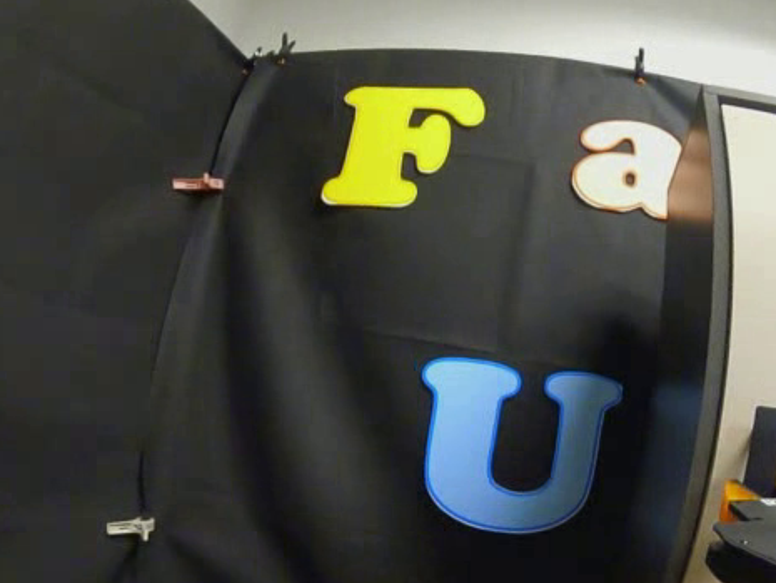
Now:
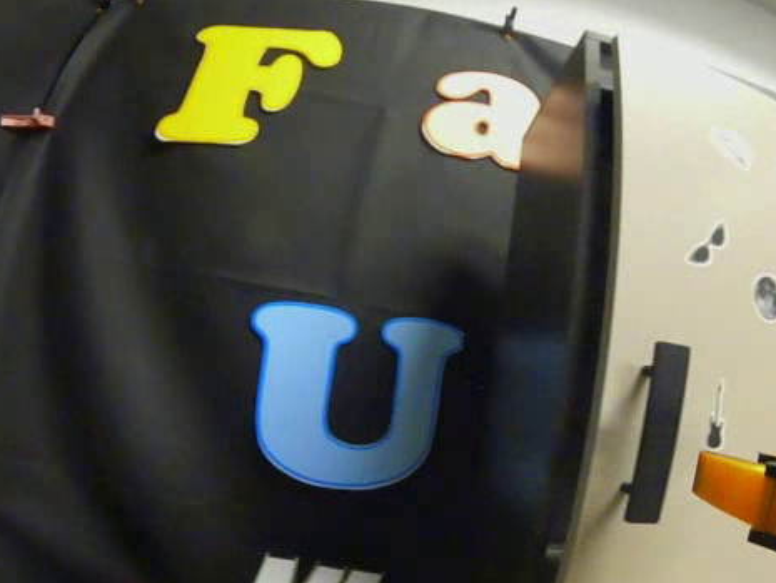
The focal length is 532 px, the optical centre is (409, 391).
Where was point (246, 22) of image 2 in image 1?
[388, 82]
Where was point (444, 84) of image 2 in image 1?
[588, 135]
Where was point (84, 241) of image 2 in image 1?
[263, 299]
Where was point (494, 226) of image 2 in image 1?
[648, 278]
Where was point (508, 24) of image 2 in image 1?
[639, 67]
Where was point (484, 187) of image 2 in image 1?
[636, 240]
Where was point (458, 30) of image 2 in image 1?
[592, 77]
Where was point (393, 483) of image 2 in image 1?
[551, 528]
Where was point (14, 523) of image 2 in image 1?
[191, 548]
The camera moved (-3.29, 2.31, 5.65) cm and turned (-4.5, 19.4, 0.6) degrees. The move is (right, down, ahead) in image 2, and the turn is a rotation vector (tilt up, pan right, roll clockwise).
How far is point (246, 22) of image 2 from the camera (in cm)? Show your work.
Same point in image 1: (388, 82)
Lens distortion: too large to triangulate
Depth ≈ 79.4 cm
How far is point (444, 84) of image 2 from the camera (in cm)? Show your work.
Same point in image 1: (588, 135)
Lens distortion: too large to triangulate
Depth ≈ 87.9 cm
